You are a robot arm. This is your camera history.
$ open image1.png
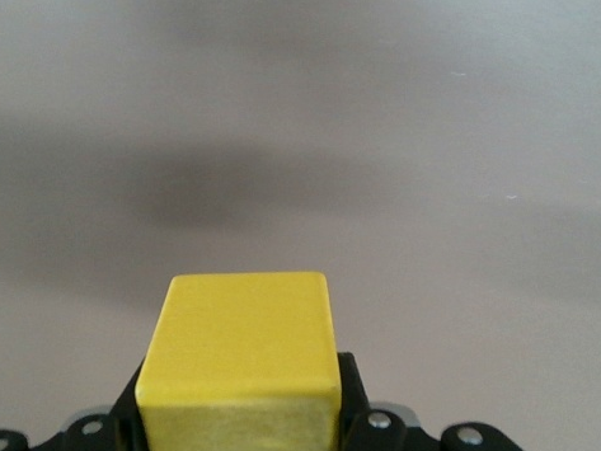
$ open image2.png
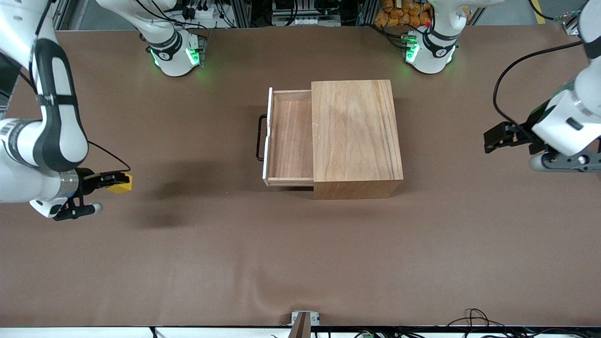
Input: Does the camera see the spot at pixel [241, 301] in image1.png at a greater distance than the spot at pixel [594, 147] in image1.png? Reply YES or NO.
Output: NO
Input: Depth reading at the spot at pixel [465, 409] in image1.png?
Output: about 37.6 cm
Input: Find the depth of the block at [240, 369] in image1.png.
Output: about 13.0 cm
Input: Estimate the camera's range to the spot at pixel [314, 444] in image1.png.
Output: about 13.0 cm
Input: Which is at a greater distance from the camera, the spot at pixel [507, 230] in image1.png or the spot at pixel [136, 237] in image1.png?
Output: the spot at pixel [136, 237] in image1.png
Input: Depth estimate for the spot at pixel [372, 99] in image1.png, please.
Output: about 28.8 cm
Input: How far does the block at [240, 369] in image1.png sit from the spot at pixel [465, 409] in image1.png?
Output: about 29.9 cm
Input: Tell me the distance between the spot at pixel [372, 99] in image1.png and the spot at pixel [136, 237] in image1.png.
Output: about 19.5 cm
